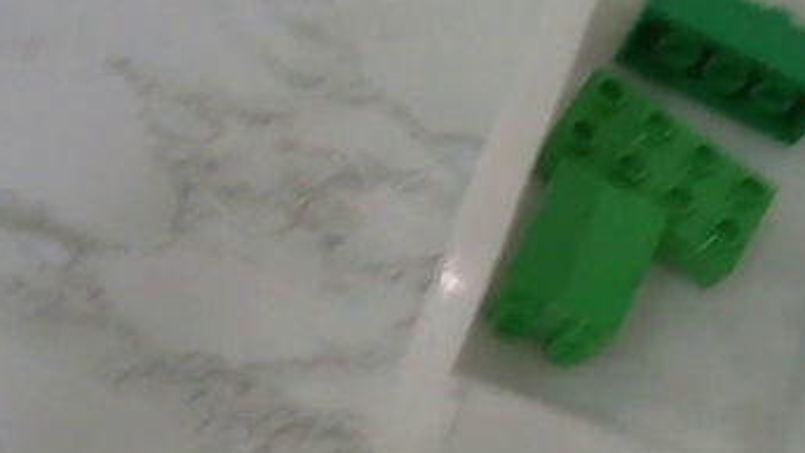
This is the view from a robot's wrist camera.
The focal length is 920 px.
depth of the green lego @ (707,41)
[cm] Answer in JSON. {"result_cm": 26.2}
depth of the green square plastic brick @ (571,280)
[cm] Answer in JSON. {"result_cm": 22.9}
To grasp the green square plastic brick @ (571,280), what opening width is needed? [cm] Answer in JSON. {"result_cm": 3.1}
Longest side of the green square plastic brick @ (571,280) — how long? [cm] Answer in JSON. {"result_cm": 4.5}
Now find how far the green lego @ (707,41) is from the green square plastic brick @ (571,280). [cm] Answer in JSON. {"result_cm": 8.6}
